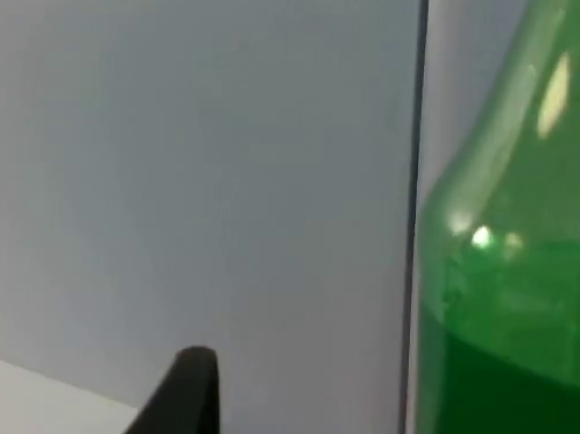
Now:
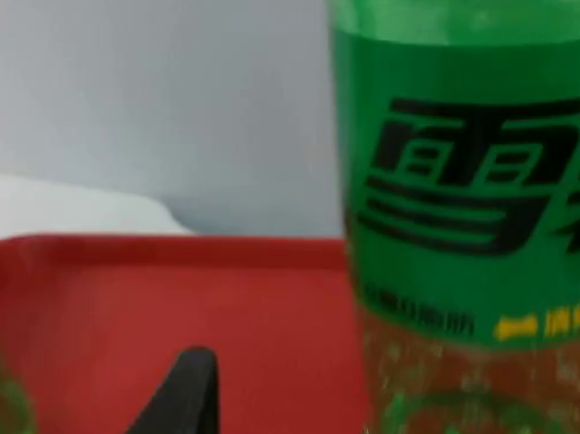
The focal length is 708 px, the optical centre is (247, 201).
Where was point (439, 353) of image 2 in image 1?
out of view
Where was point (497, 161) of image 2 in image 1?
out of view
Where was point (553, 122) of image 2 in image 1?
out of view
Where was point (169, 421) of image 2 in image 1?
on the gripper
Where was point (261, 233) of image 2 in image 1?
out of view
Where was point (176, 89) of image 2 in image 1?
[202, 309]
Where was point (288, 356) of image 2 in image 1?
out of view
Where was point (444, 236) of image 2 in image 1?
out of view
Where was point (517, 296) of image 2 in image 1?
out of view
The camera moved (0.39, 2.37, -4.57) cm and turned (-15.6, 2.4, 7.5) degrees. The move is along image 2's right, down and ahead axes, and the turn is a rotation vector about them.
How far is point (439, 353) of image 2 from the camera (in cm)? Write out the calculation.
In image 1: out of view, so can't triangulate
Depth by eye ≈ 15.3 cm
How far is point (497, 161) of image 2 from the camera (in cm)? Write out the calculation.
In image 1: out of view, so can't triangulate
Depth by eye ≈ 12.4 cm
